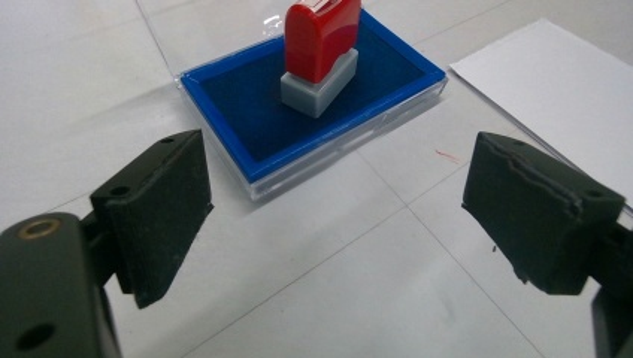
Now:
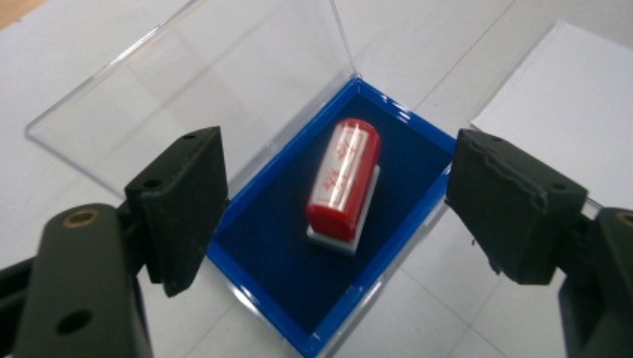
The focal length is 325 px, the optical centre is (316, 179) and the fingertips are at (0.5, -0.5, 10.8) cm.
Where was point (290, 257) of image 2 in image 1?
[261, 107]
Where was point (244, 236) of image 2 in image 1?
[225, 86]
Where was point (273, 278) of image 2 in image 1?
[240, 118]
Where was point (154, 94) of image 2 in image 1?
out of view
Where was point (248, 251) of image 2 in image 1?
[225, 96]
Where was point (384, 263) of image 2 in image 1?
[340, 128]
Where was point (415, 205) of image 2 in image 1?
[382, 97]
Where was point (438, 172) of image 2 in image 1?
[408, 80]
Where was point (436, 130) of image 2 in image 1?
[414, 51]
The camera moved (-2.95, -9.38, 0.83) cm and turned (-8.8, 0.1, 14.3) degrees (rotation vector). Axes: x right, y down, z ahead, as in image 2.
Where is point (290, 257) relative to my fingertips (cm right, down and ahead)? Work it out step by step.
Same point in image 1: (261, 107)
Lens distortion: small
Corrected for the turn = (261, 107) rotated by (8.8, -0.1, -14.3) degrees = (235, 70)
Disparity in y = 70 - 257 = -187 px
Pixels from centre = 70 - 179 = -109 px
Depth = (focal length × move down - pixels from centre × move ahead) / disparity = (325 × (-9.38) - (-109) × 0.83) / (-187) = (-3048.5 - (-90.47)) / (-187) = -2958.03 / (-187) = 15.8 cm
Right of the camera = (x - centre x) × depth / focal length = (290 - 316) × 15.8 / 325 = -1.3 cm
Down from the camera = (y - centre y) × depth / focal length = (257 - 179) × 15.8 / 325 = 3.8 cm
From the fingertips = (right, down, depth) - fingertips = (-1.3, 3.8, 15.8) - (0.5, -0.5, 10.8) = (-1.8, 4.3, 5.0) cm
Between the fingers? no
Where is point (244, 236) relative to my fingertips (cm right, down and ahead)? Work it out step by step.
Same point in image 1: (225, 86)
Lens distortion: small
Corrected for the turn = (225, 86) rotated by (8.8, -0.1, -14.3) degrees = (192, 57)
Disparity in y = 57 - 236 = -179 px
Pixels from centre = 57 - 179 = -122 px
Depth = (focal length × move down - pixels from centre × move ahead) / disparity = (325 × (-9.38) - (-122) × 0.83) / (-179) = (-3048.5 - (-101.26)) / (-179) = -2947.24 / (-179) = 16.5 cm
Right of the camera = (x - centre x) × depth / focal length = (244 - 316) × 16.5 / 325 = -3.7 cm
Down from the camera = (y - centre y) × depth / focal length = (236 - 179) × 16.5 / 325 = 2.9 cm
From the fingertips = (right, down, depth) - fingertips = (-3.7, 2.9, 16.5) - (0.5, -0.5, 10.8) = (-4.2, 3.4, 5.7) cm
Between the fingers? no
